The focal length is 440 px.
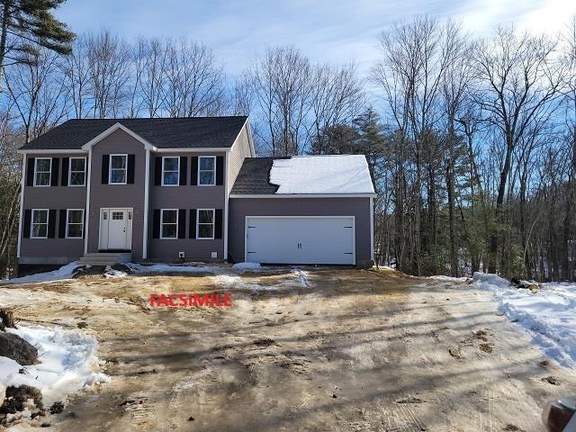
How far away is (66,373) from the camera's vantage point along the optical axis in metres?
4.76

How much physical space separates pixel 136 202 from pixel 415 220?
57.2 ft

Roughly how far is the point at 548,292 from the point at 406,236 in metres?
19.7

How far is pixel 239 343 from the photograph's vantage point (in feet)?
21.7

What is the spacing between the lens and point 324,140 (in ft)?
109

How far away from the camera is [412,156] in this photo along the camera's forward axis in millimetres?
28609

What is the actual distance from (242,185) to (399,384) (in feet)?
51.2

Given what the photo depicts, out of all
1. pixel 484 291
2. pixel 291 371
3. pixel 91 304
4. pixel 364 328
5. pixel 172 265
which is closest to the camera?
pixel 291 371

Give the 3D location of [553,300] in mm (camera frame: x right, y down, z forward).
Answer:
(5472, 1737, 9047)

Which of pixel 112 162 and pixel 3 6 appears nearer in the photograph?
pixel 3 6

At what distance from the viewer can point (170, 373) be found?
17.2ft

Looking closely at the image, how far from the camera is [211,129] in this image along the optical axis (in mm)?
20984

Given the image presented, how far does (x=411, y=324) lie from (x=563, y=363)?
2599mm

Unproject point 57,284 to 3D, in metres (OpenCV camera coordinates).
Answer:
(-6.39, 1.91, 12.13)

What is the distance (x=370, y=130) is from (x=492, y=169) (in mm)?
9351

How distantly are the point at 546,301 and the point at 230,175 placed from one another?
1364 cm

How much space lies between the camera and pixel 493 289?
450 inches

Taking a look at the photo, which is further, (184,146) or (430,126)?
(430,126)

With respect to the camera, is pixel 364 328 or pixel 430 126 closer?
pixel 364 328

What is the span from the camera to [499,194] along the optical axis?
84.9 ft

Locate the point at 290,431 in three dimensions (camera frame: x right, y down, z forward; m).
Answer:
(0.02, 1.86, 3.78)

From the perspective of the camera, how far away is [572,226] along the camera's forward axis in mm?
28391

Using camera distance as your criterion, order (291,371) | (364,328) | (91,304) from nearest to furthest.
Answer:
1. (291,371)
2. (364,328)
3. (91,304)
